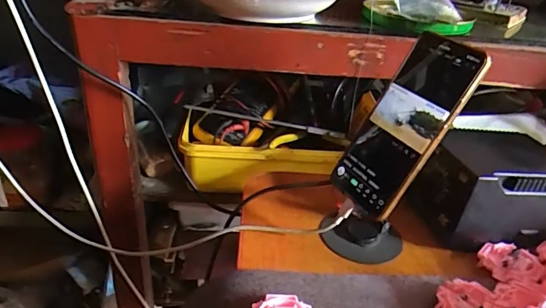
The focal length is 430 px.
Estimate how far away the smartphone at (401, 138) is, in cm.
38.7
